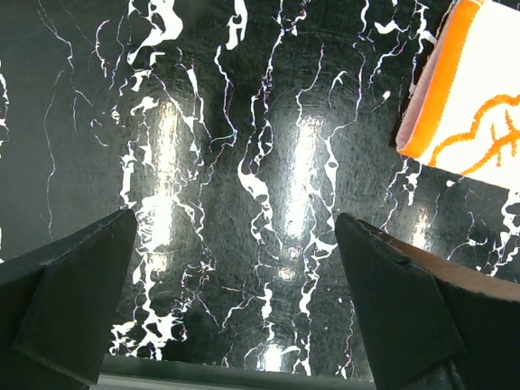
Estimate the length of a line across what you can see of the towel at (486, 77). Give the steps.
Physical span ≈ 11.9 cm
Opposite edges: (459, 173), (507, 7)
Span in the image = sqrt((507 - 459)^2 + (173 - 7)^2) = 173 px
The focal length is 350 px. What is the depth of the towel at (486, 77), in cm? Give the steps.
Distance from the camera = focal length * physical span / span in the image = 350 * 11.9 / 173 = 24.1 cm
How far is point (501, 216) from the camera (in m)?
0.287
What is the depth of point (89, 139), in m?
0.272
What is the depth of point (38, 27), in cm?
25.2
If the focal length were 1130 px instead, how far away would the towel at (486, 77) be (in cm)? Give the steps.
Distance from the camera = focal length * physical span / span in the image = 1130 * 11.9 / 173 = 77.7 cm
